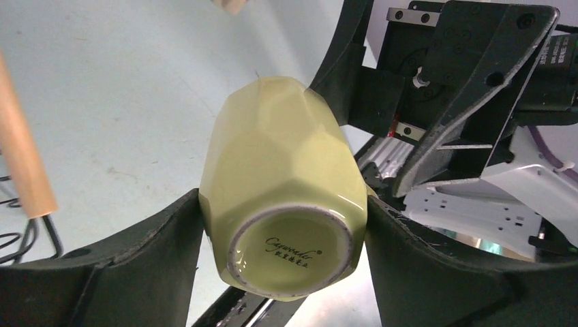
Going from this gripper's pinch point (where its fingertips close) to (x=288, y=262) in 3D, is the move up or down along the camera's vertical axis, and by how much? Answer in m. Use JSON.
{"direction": "down", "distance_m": 0.020}

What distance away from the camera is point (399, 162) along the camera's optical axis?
77.5cm

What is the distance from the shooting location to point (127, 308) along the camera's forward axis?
7.0cm

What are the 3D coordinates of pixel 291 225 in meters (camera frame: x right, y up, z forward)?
(0.000, -0.021, 0.103)

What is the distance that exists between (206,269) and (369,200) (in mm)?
422

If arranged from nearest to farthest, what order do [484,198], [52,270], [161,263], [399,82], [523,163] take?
[52,270]
[161,263]
[399,82]
[523,163]
[484,198]

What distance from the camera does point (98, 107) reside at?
38.8 centimetres

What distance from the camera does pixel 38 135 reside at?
353 millimetres

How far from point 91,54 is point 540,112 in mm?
491

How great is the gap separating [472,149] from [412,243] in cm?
13.1

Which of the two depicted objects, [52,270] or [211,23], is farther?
[211,23]

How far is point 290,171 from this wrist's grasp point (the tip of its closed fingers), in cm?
5.1

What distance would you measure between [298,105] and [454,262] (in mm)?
92

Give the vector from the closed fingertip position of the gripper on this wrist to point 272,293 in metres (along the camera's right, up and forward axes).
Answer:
(-0.006, -0.035, -0.030)

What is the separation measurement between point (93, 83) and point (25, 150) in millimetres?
223

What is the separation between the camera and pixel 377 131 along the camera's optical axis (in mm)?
235

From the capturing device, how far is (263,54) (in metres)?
0.532

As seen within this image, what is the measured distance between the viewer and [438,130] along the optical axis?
153 mm

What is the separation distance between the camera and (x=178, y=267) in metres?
0.100

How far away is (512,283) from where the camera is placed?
4.7 cm

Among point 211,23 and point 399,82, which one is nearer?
point 399,82

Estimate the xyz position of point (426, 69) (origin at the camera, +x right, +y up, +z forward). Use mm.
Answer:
(92, 65, 198)

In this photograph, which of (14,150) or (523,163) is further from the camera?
(523,163)

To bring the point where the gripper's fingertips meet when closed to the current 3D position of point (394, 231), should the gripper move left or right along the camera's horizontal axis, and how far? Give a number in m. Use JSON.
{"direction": "right", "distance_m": 0.037}

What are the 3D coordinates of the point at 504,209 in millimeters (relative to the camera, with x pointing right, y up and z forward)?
(328, -68, 444)

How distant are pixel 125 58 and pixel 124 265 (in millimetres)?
424

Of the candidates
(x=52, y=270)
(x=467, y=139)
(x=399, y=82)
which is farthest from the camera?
(x=399, y=82)
